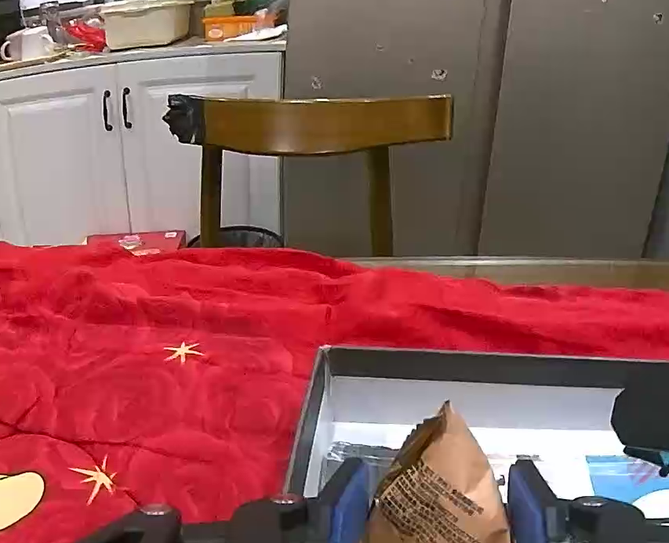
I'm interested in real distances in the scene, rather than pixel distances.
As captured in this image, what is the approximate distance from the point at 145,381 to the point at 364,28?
1.015 m

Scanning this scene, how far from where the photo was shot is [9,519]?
0.664 ft

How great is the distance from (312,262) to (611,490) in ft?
0.734

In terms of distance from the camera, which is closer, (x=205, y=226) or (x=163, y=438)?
(x=163, y=438)

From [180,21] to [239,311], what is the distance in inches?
58.81

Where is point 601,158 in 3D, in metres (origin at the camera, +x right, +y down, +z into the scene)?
(0.615, -0.280, 1.271)

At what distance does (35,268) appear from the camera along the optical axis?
35.4cm

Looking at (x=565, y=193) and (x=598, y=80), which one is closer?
(x=598, y=80)

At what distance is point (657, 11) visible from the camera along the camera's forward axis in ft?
3.637

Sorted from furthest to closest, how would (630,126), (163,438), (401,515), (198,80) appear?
(198,80) → (630,126) → (163,438) → (401,515)

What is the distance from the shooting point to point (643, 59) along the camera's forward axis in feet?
3.816

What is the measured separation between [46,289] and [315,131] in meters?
0.653

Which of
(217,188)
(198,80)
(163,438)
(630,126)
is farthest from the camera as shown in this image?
(198,80)

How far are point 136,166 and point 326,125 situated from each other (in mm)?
850

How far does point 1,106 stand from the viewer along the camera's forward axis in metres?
1.450

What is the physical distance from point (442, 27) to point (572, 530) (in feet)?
3.894

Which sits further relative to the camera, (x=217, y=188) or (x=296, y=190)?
(x=296, y=190)

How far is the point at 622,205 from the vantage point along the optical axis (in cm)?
132.6

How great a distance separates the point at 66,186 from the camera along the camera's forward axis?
157.9cm

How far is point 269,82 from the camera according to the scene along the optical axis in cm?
149.7

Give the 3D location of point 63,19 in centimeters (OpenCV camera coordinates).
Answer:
(-86.1, -78.4, 155.8)

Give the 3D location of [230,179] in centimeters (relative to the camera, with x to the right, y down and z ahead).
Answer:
(-29.0, -25.5, 160.6)

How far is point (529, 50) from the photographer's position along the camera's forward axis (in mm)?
1152
